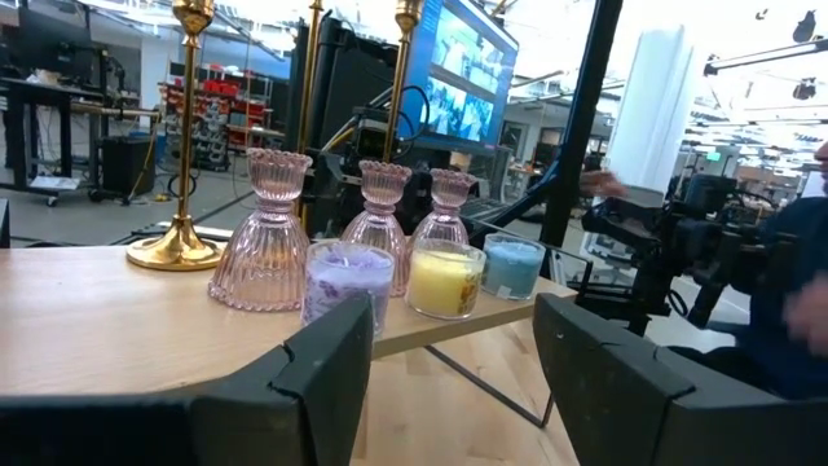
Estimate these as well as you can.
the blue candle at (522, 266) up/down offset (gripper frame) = Down by 9.4 cm
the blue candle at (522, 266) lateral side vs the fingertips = Right
